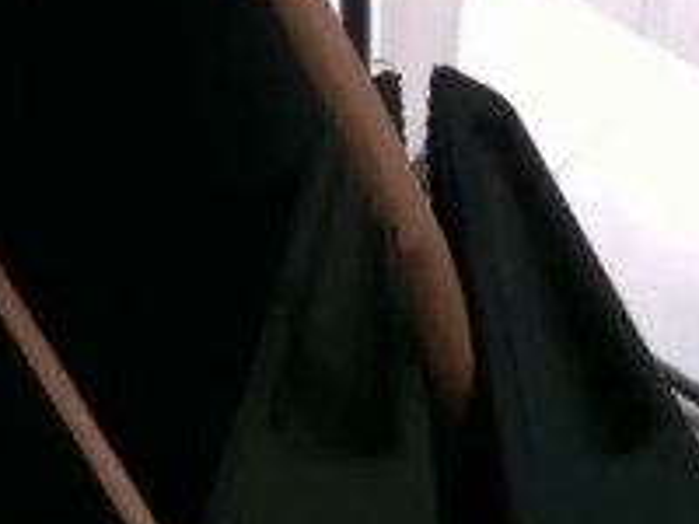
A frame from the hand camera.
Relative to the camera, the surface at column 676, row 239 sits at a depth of 119.9 centimeters.
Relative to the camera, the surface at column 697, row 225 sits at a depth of 120.6 centimeters.
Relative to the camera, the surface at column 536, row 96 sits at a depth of 128.9 centimeters.
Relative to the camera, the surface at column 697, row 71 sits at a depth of 130.2 centimeters.
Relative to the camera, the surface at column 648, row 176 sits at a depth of 123.4 centimeters.
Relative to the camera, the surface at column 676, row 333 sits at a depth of 114.7 centimeters.
